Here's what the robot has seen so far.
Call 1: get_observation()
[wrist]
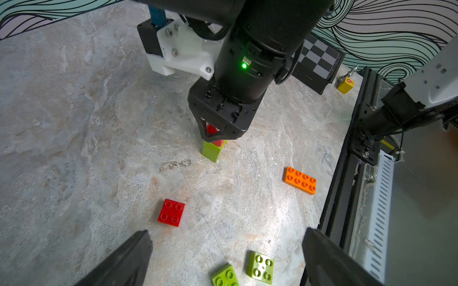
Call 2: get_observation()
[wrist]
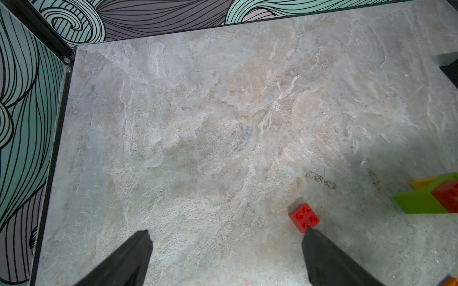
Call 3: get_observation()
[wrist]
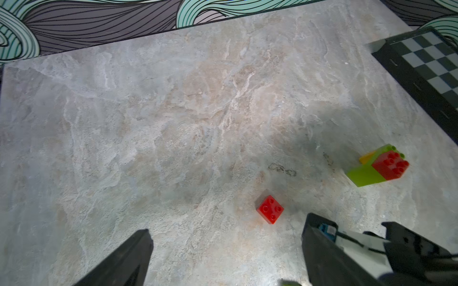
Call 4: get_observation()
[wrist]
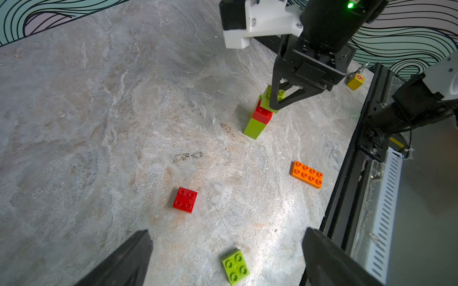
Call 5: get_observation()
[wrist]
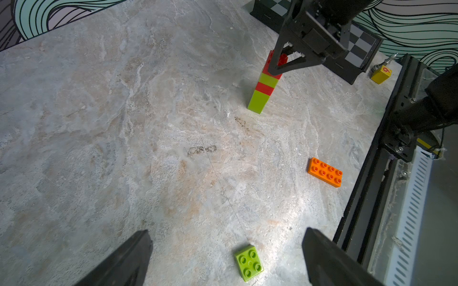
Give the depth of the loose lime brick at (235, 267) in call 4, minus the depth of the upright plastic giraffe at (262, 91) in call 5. -5.8cm
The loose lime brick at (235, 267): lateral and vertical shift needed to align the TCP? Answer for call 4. right by 1.4cm and down by 17.6cm
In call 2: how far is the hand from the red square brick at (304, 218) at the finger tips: 21.8cm
